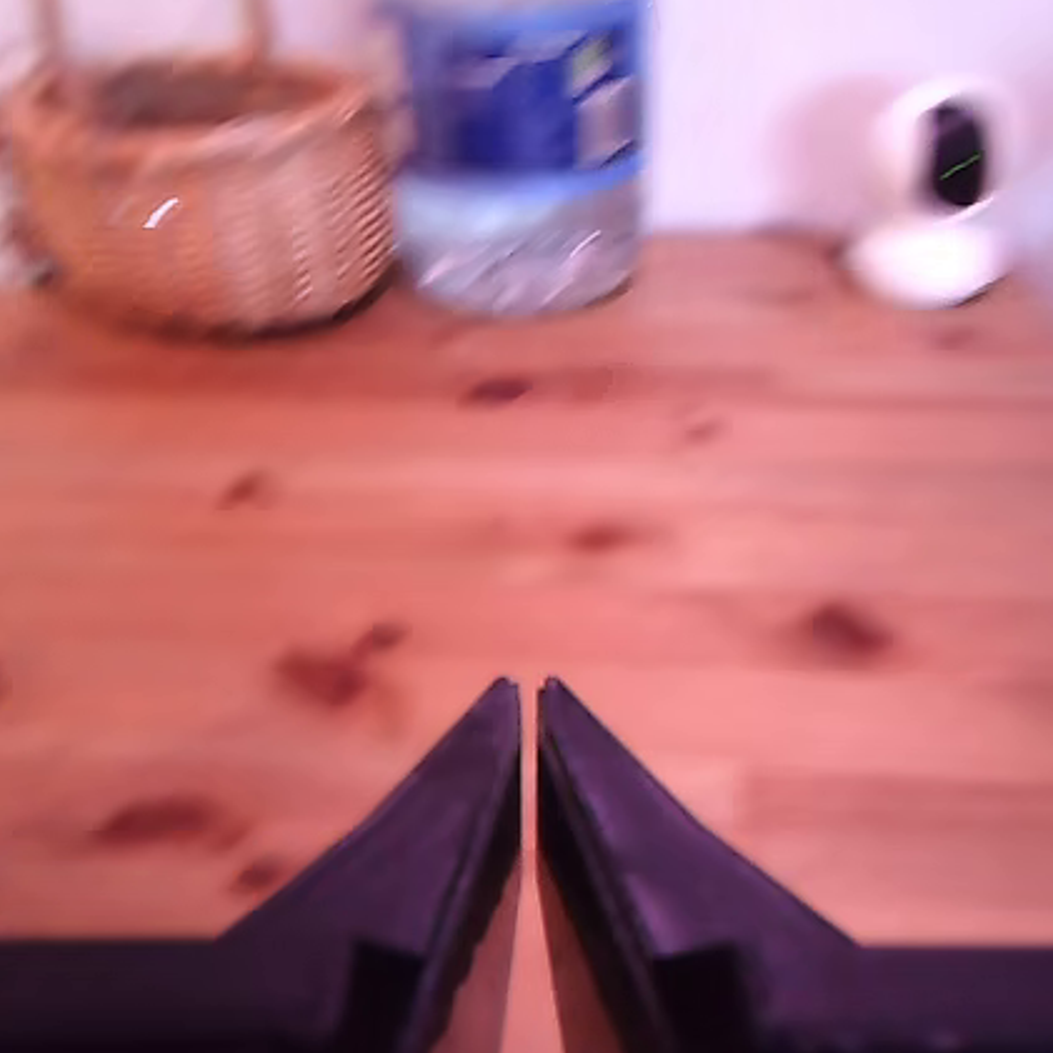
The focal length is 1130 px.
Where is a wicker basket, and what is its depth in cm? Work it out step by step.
Pixel: (206, 193)
Endpoints: (11, 101), (371, 101)
Apparent size = 371 - 11 = 360 px
Actual size: about 20.6 cm
Depth = focal length * actual size / apparent size = 1130 * 20.6 / 360 = 64.7 cm
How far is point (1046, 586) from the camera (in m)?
0.46
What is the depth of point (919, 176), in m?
0.64
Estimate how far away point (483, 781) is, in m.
0.10
